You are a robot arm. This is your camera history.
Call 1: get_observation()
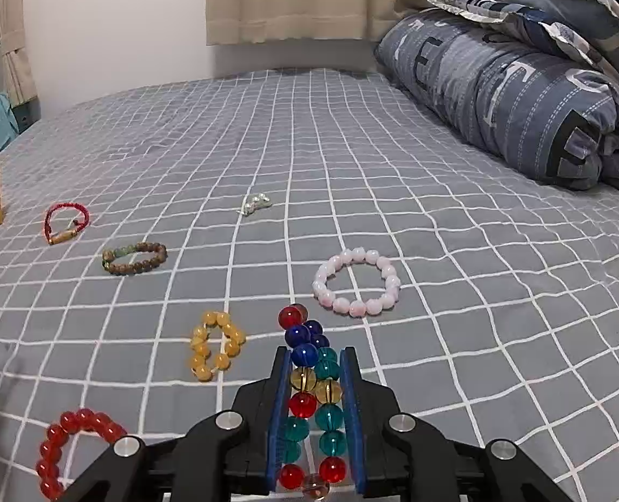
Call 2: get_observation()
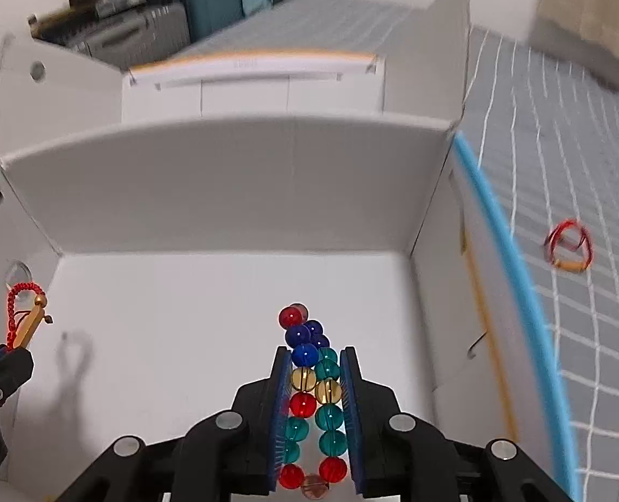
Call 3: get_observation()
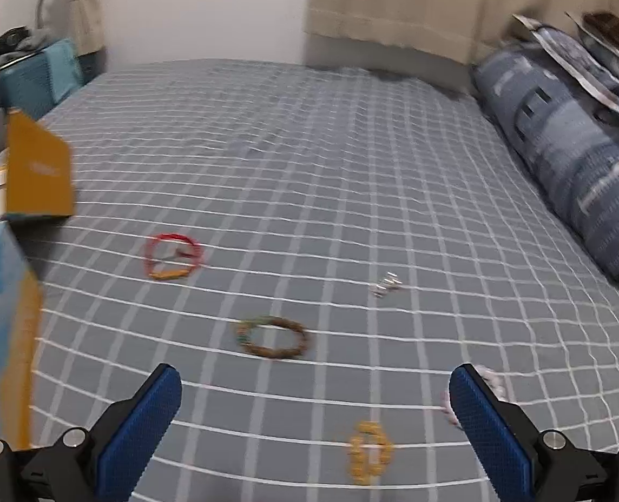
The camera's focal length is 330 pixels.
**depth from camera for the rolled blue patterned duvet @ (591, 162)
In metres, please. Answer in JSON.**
{"answer_m": 0.450}

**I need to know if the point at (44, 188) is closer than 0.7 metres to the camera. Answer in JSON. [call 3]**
{"answer": true}

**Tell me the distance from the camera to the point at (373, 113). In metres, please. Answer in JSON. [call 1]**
{"answer_m": 0.800}

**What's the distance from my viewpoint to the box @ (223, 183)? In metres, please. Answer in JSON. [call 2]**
{"answer_m": 0.210}

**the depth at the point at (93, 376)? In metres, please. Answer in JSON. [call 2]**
{"answer_m": 0.194}

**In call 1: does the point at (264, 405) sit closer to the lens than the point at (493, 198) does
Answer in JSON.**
{"answer": true}

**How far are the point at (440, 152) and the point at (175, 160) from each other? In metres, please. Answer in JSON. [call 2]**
{"answer_m": 0.164}

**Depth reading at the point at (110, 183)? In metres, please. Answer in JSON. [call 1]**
{"answer_m": 0.483}

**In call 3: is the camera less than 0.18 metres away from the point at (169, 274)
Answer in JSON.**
{"answer": false}

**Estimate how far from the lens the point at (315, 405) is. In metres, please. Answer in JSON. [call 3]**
{"answer_m": 0.261}

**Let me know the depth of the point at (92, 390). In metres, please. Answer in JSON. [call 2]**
{"answer_m": 0.188}

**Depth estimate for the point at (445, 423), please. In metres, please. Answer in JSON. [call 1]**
{"answer_m": 0.161}

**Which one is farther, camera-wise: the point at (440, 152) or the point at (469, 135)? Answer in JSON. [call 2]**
{"answer": "point at (469, 135)"}

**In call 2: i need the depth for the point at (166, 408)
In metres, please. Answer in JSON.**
{"answer_m": 0.186}

